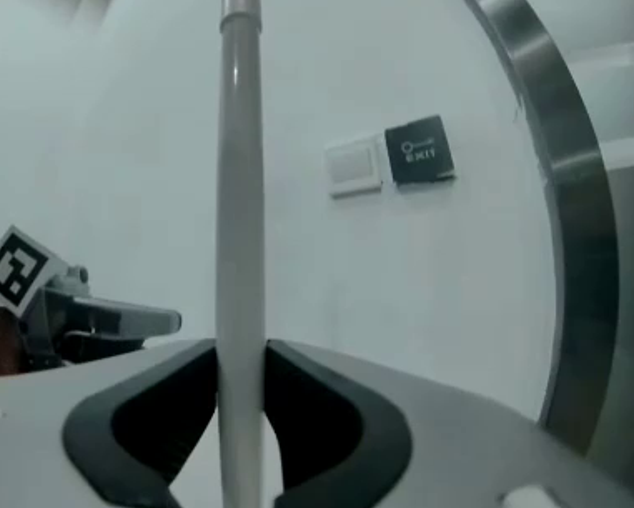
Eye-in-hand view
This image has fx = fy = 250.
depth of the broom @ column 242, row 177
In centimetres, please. Around 9.1 centimetres.
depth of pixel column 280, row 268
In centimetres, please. Around 49.5 centimetres.
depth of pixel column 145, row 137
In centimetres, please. Around 70.8 centimetres.
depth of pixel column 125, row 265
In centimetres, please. Around 82.5 centimetres.
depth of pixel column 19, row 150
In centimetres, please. Around 111.1 centimetres.
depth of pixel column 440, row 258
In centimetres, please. Around 37.2 centimetres.
